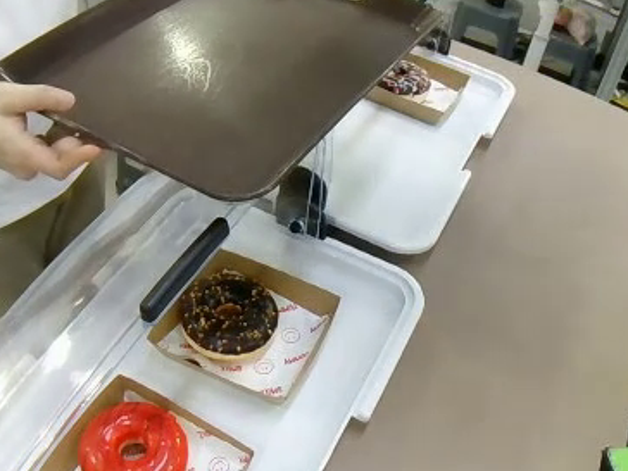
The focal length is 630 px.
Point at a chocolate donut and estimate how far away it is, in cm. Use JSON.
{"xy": [230, 314], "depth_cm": 57.2}
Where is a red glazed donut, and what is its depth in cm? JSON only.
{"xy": [135, 452], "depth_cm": 48.5}
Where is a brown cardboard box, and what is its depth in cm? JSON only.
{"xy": [452, 78], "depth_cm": 93.8}
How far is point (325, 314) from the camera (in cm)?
62.3
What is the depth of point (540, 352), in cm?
65.5
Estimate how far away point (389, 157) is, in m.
0.802
